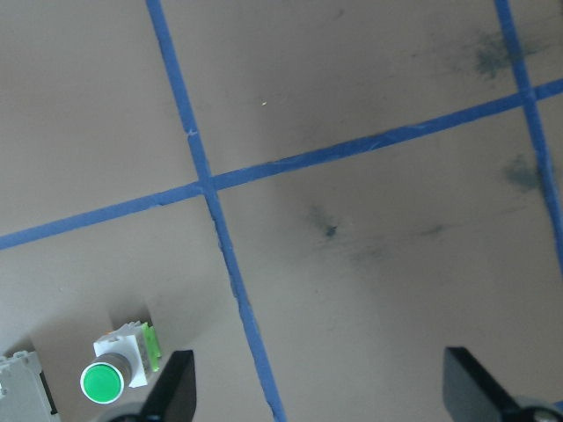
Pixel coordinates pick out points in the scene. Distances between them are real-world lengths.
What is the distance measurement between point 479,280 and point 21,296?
1.139 ft

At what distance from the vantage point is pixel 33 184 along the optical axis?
0.991 feet

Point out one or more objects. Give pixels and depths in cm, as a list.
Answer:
- button (113,372): 25.2 cm

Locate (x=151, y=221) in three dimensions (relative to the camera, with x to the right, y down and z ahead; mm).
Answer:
(-100, 9, 303)

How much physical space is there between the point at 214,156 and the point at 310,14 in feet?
0.407

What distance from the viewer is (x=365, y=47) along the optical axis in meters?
0.294

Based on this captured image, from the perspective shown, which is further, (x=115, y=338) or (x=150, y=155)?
(x=150, y=155)

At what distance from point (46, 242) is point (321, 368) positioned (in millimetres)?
229

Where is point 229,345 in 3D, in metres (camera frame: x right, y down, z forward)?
(-0.044, 0.104, 0.310)

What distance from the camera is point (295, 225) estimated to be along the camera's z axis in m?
0.303

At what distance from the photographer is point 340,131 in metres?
0.298

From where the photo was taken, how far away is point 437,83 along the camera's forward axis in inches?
11.62

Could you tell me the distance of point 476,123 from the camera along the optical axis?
297 mm

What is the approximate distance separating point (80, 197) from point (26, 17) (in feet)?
0.446

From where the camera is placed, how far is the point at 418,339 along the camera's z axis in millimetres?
309

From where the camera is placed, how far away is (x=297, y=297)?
307 millimetres
